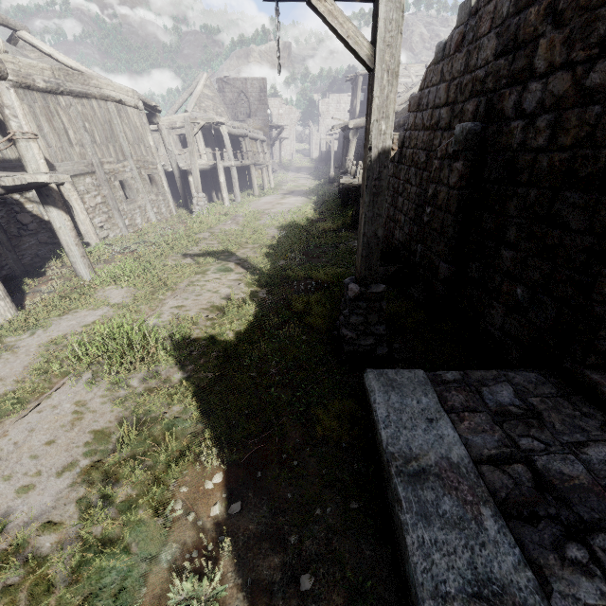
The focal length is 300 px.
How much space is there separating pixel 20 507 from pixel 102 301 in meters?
4.58

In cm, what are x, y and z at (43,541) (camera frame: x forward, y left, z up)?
(254, 218, -200)

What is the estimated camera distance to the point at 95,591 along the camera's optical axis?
231cm

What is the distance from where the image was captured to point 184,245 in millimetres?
10234

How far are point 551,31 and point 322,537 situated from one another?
19.6 ft

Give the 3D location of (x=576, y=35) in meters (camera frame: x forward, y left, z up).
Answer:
(3.23, -2.91, 2.85)

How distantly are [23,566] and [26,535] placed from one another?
0.23 meters

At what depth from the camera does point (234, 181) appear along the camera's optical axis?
2216 centimetres

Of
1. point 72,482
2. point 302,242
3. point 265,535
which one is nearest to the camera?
point 265,535

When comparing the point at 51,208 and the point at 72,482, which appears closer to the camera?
the point at 72,482

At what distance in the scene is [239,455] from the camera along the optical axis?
3369 mm

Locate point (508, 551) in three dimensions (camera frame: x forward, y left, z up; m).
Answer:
(2.01, -1.36, -1.65)

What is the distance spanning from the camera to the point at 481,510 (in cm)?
224

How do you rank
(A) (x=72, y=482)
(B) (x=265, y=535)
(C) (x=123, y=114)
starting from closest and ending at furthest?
(B) (x=265, y=535), (A) (x=72, y=482), (C) (x=123, y=114)

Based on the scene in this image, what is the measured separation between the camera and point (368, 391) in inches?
135

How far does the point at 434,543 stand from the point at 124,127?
1730cm

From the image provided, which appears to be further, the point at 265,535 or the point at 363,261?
the point at 363,261

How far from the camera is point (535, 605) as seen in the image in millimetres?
1768

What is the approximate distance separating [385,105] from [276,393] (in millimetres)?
3917

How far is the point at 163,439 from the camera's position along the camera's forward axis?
3479 millimetres

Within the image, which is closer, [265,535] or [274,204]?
[265,535]

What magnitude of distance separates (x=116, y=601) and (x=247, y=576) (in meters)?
0.97

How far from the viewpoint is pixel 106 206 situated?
39.7ft
